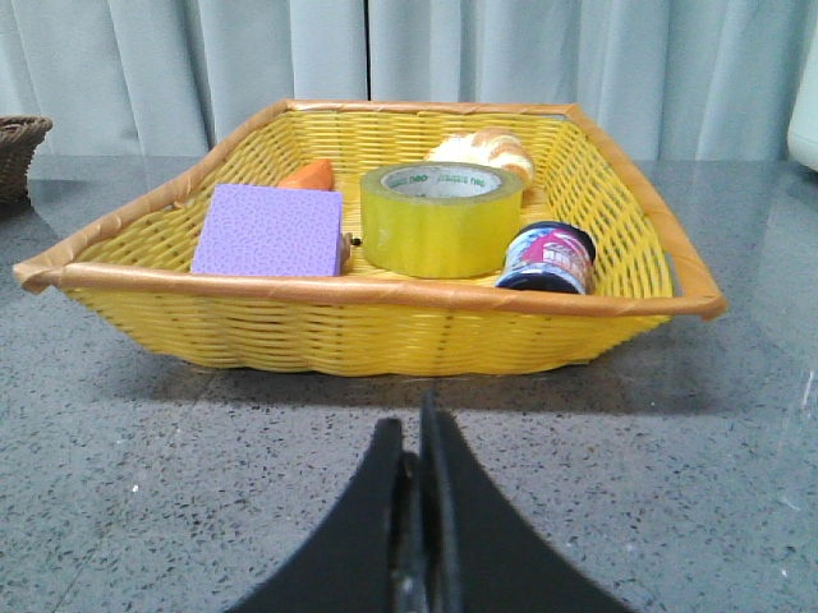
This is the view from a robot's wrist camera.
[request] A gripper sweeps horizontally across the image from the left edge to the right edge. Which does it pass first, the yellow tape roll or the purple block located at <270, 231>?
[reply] the purple block
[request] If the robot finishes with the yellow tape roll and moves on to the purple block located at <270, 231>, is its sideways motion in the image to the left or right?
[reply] left
